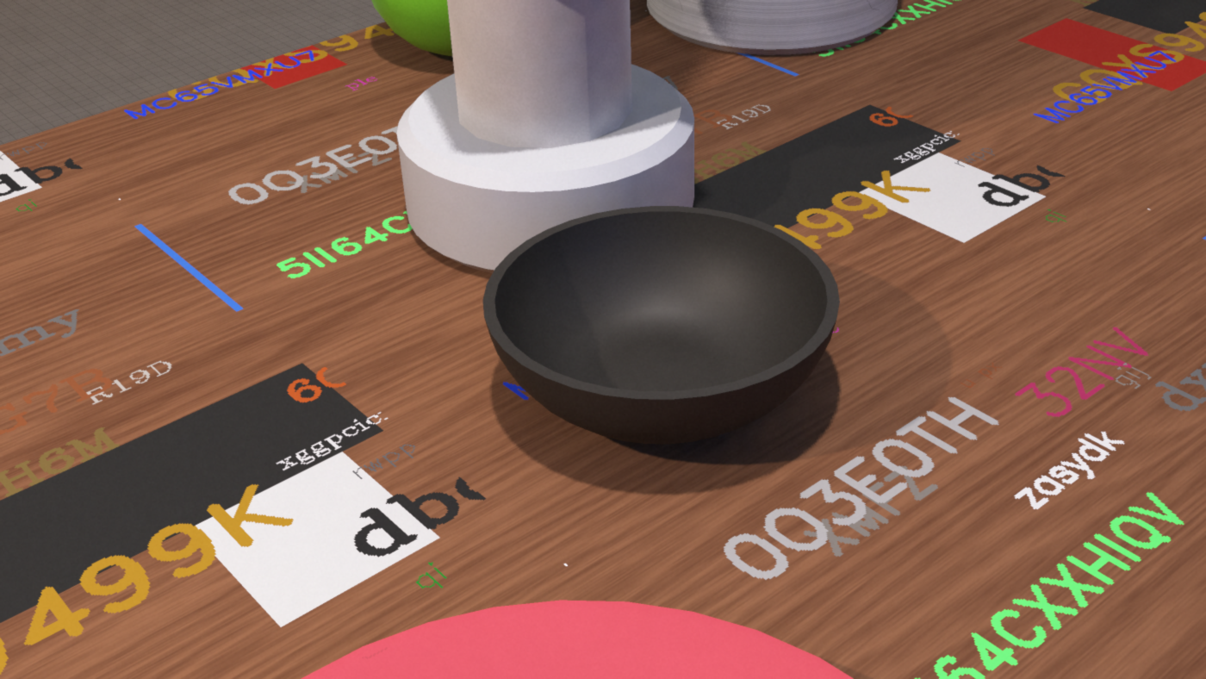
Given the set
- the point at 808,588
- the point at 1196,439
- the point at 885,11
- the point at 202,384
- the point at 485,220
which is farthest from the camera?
the point at 885,11

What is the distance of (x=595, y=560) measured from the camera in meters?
0.314

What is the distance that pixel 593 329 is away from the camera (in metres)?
0.380

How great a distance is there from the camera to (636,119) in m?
0.420

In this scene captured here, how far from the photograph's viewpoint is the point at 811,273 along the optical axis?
35.9 cm

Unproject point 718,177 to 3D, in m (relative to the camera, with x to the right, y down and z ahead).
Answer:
(0.038, -0.054, 0.462)

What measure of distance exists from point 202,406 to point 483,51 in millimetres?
125

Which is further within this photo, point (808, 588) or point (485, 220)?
point (485, 220)

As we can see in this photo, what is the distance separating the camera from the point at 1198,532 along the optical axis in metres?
0.315

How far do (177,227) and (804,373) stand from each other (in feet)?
0.729

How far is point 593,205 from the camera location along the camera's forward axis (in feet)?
1.306

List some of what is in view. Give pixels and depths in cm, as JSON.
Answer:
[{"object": "bowl", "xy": [661, 320], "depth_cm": 38.4}]

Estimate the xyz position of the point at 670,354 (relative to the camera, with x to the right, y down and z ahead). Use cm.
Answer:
(1.8, 0.4, 37.2)

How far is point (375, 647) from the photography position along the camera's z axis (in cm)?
27.2

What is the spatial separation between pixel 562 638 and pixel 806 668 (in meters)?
0.048

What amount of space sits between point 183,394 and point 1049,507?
0.727 feet

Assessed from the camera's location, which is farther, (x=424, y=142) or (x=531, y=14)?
(x=424, y=142)

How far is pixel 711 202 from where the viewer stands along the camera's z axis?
1.471ft
